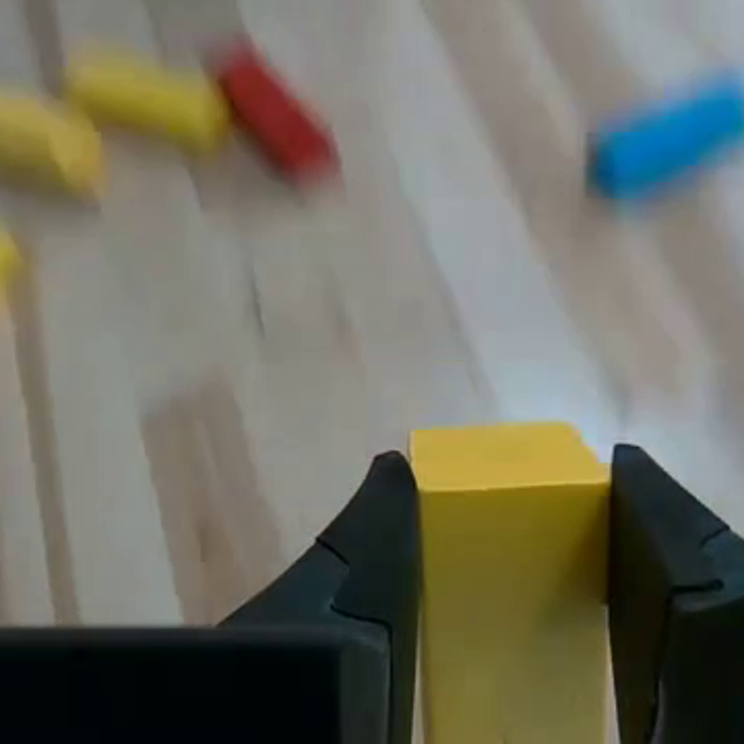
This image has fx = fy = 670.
Question: Sorting objects by depth in ascending order, with depth measured from the camera, which comes last, the yellow block at (511,478) or the yellow cylinder at (19,135)?
Answer: The yellow cylinder

Question: Is the pixel column number of the yellow cylinder at (19,135) higher than that of the image's centre column?
Answer: No

Question: If the two were slid sideways, each keeping its distance from the camera, until they overlapped in the picture, which of the yellow block at (511,478) or the red block at (290,135) would be on top?
Answer: The yellow block

Question: Would the right arm have the shorter reach to the yellow block at (511,478), if arms stood at the photo's left and right edges?
Answer: Yes

Question: Suppose you stand behind the camera facing the same way. Which shoulder, left or right, is the yellow block at (511,478) farther from?
Answer: Left

Question: For the blue block at (668,137) to come late in a sideways sweep across the picture, which side should the sweep start on, left or right?
Answer: Left

